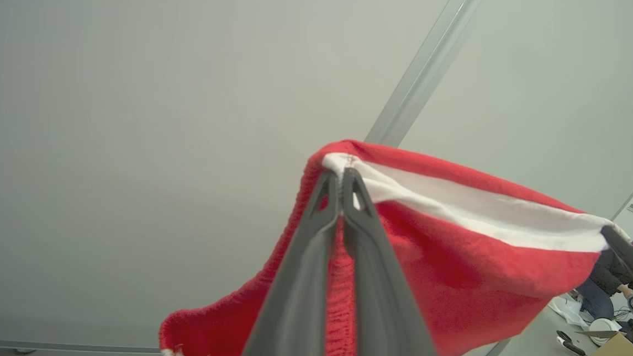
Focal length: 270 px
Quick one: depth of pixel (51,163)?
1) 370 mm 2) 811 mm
1)

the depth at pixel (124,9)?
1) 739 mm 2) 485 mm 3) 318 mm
3)

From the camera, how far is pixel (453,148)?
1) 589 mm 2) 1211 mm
1)

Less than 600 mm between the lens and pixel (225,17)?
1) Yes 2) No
1)

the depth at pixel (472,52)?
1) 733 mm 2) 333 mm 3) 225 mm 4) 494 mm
4)

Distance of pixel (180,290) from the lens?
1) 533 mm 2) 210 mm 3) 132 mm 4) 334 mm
1)

